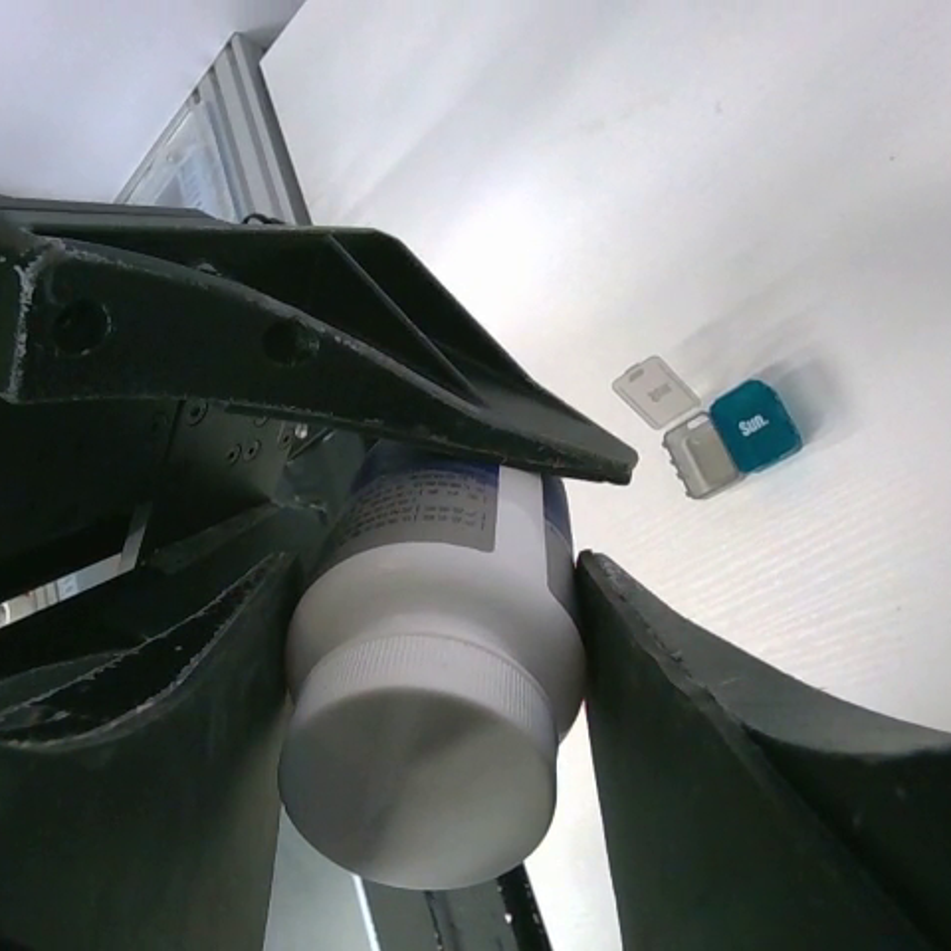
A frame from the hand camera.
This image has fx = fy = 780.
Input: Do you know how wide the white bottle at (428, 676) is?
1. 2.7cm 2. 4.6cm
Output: 2.
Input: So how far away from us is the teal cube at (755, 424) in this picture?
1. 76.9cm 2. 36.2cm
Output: 2.
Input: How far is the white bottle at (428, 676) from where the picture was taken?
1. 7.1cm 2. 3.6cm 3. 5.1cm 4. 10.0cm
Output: 4.
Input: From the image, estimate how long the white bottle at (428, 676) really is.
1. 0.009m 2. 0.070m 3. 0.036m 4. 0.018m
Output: 2.
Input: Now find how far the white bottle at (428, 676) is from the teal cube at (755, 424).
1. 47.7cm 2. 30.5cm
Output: 2.
